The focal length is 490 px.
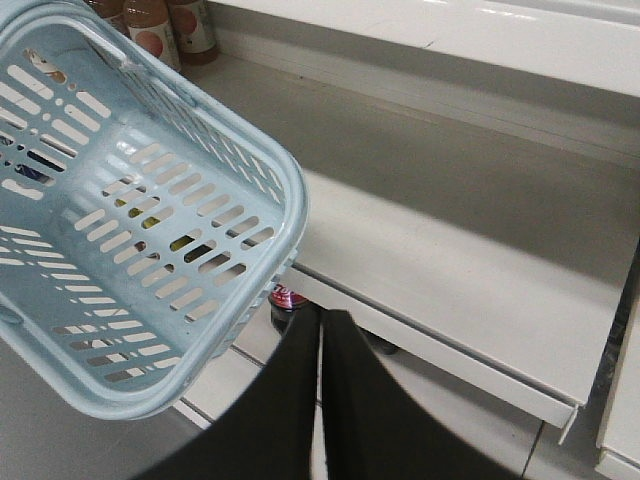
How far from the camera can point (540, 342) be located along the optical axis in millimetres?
441

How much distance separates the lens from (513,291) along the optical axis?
0.48 metres

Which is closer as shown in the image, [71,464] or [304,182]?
[304,182]

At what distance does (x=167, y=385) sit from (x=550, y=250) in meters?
0.41

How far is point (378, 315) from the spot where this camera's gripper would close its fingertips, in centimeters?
36.5

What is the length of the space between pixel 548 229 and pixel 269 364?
52.2 centimetres

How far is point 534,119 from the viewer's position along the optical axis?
64.1 cm

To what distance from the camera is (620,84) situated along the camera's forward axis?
8.79 inches

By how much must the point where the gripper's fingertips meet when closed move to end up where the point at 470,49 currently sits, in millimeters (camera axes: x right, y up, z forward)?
(77, 122, 135)

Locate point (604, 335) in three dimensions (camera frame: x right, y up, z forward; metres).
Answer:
(0.252, -0.097, 0.443)

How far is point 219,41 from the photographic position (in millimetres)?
899

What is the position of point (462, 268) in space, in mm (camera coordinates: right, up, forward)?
(146, -43, 510)

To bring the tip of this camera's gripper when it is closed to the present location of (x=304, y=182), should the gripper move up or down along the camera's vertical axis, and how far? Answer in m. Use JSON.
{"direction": "up", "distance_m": 0.058}

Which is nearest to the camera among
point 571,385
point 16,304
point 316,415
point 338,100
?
point 316,415

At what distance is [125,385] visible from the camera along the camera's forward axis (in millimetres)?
314

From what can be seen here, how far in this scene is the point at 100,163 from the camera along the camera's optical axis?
0.51m

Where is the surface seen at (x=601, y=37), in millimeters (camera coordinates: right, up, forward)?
(124, 84, 220)

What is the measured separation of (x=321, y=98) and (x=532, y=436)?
577 mm

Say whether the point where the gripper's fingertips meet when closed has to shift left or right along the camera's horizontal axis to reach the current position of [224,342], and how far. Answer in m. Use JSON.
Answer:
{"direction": "left", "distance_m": 0.059}

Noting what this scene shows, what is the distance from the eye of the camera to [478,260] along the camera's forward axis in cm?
51.6

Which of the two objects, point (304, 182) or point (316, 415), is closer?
point (316, 415)

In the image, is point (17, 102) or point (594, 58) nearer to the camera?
point (594, 58)

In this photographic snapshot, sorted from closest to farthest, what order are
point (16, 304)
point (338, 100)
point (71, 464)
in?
point (16, 304), point (338, 100), point (71, 464)

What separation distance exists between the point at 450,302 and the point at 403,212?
0.451 feet

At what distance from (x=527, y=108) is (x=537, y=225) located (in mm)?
177

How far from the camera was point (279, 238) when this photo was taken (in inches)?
11.62
